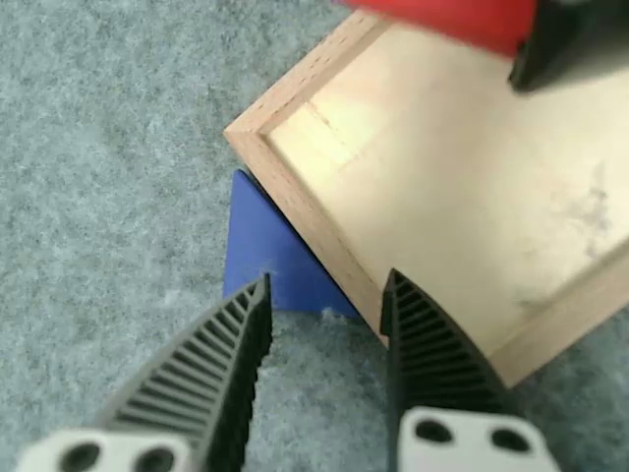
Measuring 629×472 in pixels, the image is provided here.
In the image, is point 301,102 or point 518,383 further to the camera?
point 301,102

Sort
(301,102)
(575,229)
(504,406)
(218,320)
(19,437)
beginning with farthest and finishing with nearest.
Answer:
(19,437) → (301,102) → (575,229) → (218,320) → (504,406)

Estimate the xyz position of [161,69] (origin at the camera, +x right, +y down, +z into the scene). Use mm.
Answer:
(-54, -61, 169)

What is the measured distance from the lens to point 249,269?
0.142 m

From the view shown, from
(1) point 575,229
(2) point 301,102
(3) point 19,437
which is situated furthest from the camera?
(3) point 19,437

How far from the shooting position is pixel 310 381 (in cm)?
14.0

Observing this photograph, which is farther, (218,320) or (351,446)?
(351,446)

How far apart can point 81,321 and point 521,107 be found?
0.167 metres

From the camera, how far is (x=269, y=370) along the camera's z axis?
14.5 centimetres

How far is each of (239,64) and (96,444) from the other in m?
0.131

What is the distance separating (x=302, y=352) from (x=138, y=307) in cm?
6.4

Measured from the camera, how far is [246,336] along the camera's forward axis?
10.0 centimetres

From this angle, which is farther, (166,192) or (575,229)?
(166,192)

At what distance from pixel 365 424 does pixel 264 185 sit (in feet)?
0.265

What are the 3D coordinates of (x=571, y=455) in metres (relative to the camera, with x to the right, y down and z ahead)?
(0.074, 0.063, 0.124)

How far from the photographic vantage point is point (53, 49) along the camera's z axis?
183mm

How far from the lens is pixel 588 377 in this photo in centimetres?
12.5

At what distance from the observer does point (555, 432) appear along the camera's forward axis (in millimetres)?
126

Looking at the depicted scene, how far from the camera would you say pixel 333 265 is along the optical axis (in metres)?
0.138

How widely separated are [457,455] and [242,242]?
0.299 ft

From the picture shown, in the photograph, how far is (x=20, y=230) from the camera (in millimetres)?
179

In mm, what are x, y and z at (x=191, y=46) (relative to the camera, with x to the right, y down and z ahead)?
(-42, -69, 167)

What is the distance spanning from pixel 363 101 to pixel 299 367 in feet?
0.288
